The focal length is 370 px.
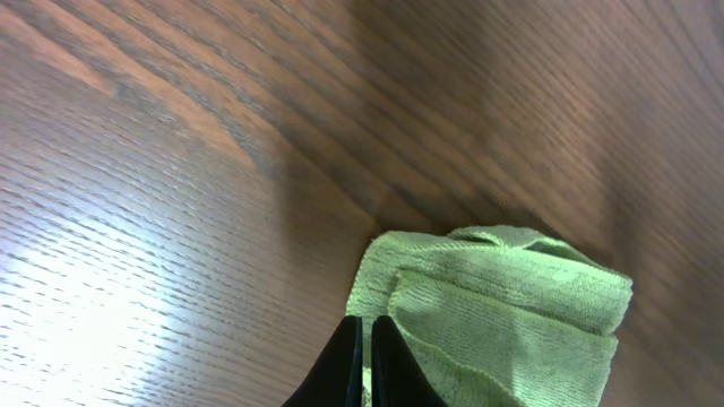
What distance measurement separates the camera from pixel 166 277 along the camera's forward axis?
0.15 m

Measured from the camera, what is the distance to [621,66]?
0.22 meters

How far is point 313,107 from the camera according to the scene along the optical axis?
0.17 meters

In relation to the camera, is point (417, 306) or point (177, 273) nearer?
point (177, 273)

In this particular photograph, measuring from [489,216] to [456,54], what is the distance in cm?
8.8

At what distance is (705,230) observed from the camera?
0.27 metres

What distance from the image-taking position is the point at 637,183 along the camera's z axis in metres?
0.24

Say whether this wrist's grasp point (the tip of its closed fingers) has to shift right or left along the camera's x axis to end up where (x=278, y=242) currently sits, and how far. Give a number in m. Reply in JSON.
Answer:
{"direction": "left", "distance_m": 0.038}

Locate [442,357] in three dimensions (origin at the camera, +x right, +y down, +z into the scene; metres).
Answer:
(0.039, 0.077, 0.183)

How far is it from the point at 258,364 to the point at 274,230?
2.55 inches

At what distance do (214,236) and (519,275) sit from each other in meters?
0.15

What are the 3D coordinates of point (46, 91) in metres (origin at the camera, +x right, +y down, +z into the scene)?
(-0.117, -0.042, 0.134)

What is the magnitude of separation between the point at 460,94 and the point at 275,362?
16.3 centimetres

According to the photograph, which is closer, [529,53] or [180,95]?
[180,95]

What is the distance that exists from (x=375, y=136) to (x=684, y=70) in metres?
0.22

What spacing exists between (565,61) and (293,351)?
0.710 ft

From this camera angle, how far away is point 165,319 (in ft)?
0.51

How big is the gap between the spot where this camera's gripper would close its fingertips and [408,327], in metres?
0.09

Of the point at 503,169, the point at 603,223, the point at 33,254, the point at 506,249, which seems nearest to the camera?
the point at 33,254

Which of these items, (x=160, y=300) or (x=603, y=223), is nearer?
(x=160, y=300)

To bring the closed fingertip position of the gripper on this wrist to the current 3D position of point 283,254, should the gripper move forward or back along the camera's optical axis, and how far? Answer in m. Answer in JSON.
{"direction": "forward", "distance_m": 0.075}

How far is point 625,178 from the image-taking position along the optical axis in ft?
0.77

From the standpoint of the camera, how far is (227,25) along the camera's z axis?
0.497ft

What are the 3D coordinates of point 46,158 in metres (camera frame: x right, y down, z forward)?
(-0.119, -0.017, 0.137)

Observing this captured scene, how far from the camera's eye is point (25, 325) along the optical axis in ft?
0.46

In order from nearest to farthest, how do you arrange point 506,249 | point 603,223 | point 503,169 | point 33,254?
point 33,254
point 506,249
point 503,169
point 603,223

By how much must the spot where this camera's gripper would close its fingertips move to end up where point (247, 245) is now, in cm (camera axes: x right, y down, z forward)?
(-5.1, -1.5, 6.9)
